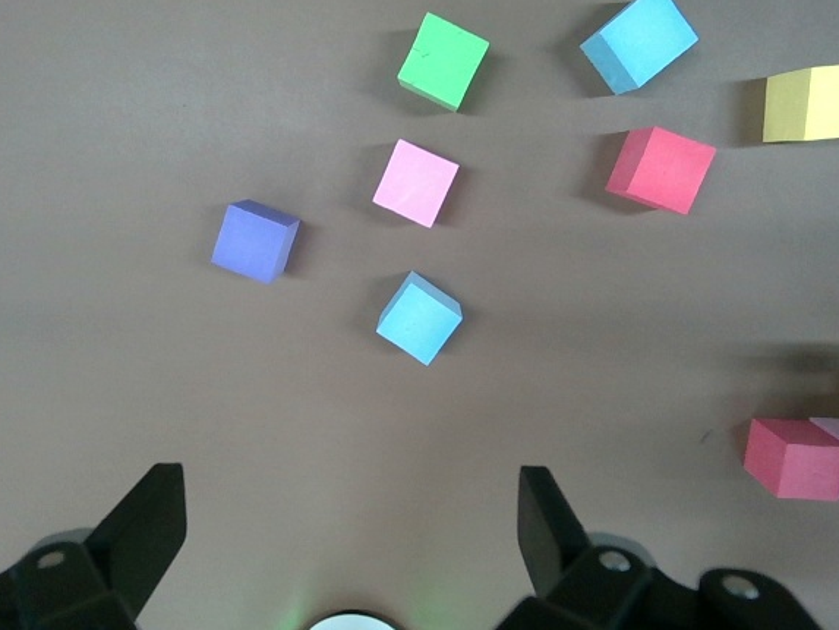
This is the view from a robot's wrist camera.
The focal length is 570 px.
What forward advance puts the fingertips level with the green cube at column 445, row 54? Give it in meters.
0.346 m

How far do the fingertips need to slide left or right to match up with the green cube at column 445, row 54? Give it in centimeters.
right: 6.1 cm

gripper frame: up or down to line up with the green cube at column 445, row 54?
up

